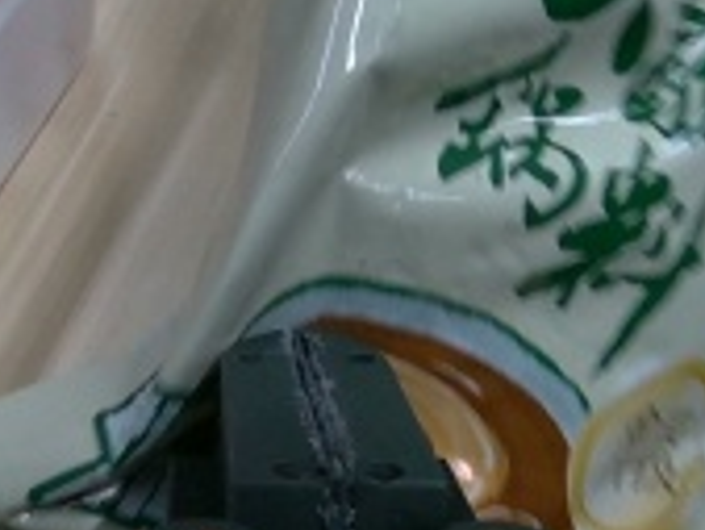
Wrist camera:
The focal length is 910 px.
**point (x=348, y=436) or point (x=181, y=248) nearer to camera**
point (x=348, y=436)

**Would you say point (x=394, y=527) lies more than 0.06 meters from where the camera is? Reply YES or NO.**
YES

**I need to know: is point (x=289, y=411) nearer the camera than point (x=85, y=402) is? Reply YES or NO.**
YES

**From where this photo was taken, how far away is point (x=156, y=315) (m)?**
0.187

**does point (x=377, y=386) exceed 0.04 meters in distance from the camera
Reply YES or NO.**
YES

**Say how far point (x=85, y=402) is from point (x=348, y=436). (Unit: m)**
0.042

